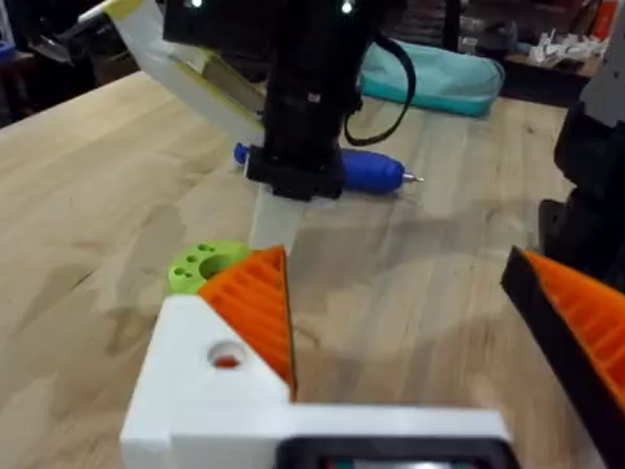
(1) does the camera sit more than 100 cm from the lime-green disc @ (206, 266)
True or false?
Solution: False
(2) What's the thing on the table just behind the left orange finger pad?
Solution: It's a lime-green disc with a large center hole and smaller holes around it.
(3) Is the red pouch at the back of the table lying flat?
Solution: The pouch at the back of the table is teal, not red, and it is lying flat.
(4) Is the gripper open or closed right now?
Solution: Open
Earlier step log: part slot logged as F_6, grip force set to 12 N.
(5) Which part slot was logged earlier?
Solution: F_6
